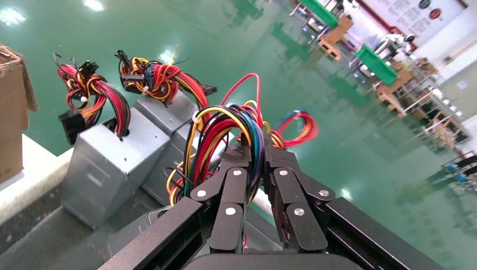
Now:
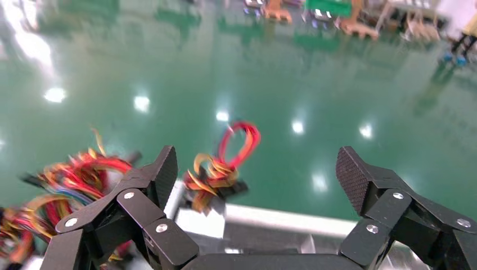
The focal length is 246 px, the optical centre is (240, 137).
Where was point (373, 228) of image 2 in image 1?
on the gripper
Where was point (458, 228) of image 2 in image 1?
on the gripper
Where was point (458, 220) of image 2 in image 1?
on the gripper
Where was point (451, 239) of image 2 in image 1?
on the gripper
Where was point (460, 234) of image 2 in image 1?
on the gripper
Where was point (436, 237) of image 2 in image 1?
on the gripper
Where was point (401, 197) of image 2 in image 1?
on the gripper
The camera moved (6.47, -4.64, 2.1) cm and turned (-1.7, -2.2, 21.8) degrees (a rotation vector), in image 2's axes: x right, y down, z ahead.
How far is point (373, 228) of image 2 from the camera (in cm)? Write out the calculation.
In image 1: it moves with the camera, so can't triangulate
Depth ~ 7.8 cm
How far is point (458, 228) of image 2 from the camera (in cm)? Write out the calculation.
In image 1: it moves with the camera, so can't triangulate
Depth ~ 8.2 cm
